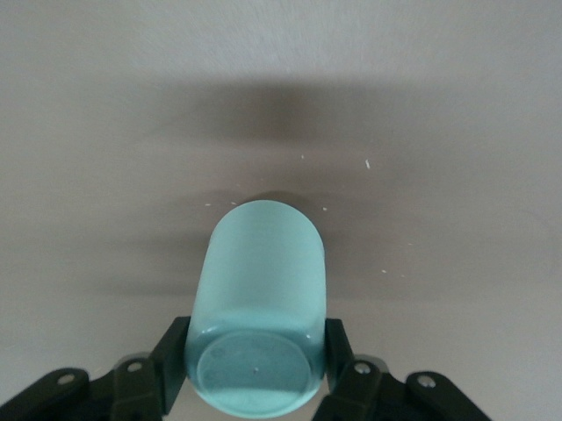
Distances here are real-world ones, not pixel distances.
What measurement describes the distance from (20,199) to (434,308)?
0.297 metres

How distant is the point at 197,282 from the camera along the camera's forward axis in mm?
244

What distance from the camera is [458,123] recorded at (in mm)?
199

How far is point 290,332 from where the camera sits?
122 millimetres

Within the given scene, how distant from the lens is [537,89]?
0.192 metres

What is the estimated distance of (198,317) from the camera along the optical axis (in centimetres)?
13.1

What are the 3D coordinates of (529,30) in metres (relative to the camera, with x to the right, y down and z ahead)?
(0.131, -0.097, 0.180)

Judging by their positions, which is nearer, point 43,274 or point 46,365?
point 43,274

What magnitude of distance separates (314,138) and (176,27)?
96 mm

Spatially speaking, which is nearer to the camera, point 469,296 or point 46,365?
point 469,296

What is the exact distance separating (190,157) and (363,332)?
0.601ft

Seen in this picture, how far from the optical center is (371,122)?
19.9 centimetres

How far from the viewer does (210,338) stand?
4.85 inches

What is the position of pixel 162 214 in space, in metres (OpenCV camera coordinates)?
(-0.079, 0.002, 0.223)

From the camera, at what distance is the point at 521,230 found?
0.227 metres

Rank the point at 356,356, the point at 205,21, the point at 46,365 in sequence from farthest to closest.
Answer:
the point at 46,365 → the point at 205,21 → the point at 356,356

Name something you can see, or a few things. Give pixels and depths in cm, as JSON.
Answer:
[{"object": "cup", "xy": [261, 280], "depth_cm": 13.6}]

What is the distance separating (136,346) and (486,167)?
0.285 metres
